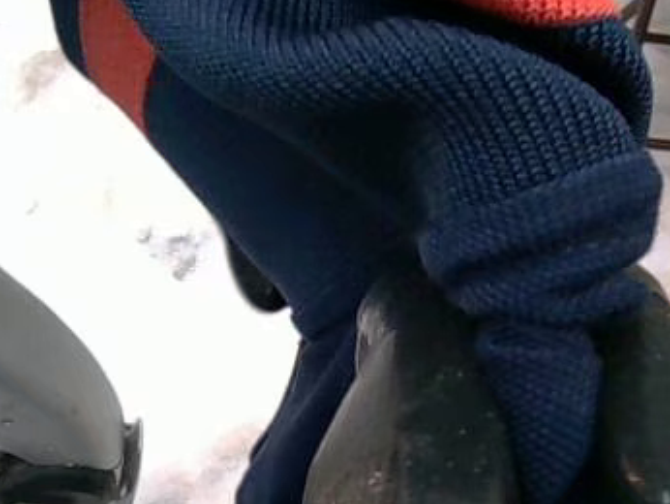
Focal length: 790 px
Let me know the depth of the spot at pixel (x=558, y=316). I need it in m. 0.061 m.
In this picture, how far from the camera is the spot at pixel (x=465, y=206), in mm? 63 mm.
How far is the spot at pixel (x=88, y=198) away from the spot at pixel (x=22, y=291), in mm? 701 mm.
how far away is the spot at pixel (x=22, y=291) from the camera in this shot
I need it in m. 0.450 m.
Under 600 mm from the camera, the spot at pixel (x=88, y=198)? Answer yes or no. No.
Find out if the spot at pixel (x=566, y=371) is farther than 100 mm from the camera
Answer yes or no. No.
